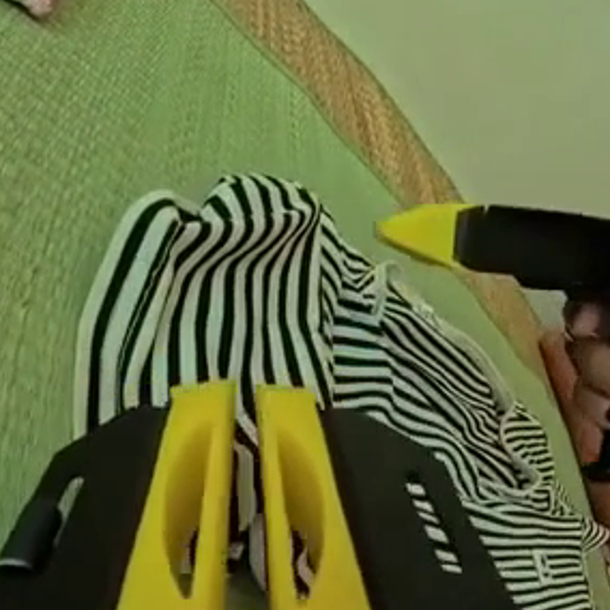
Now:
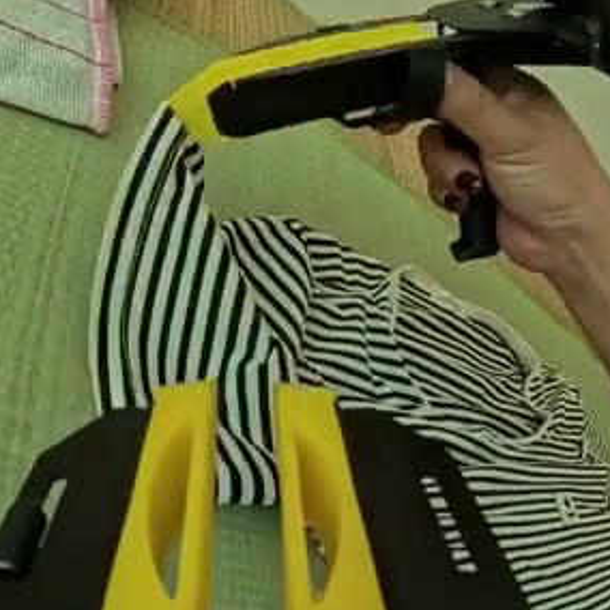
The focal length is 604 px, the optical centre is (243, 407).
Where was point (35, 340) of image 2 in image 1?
out of view
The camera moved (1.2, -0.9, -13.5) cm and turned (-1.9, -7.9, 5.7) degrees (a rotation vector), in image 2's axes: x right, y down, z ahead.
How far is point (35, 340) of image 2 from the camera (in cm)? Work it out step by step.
Match in image 1: out of view, so can't triangulate
Depth by eye: about 32.1 cm
